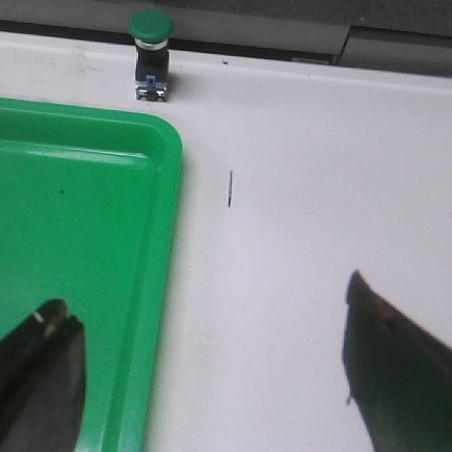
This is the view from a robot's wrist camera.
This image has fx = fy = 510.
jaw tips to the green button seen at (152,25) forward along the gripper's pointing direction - 35.9 centimeters
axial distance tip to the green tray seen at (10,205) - 27.9 centimeters
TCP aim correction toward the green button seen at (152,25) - 4.7 centimeters to the left, 5.1 centimeters up
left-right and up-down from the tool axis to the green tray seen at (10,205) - 15.6 centimeters to the left, 8.1 centimeters down
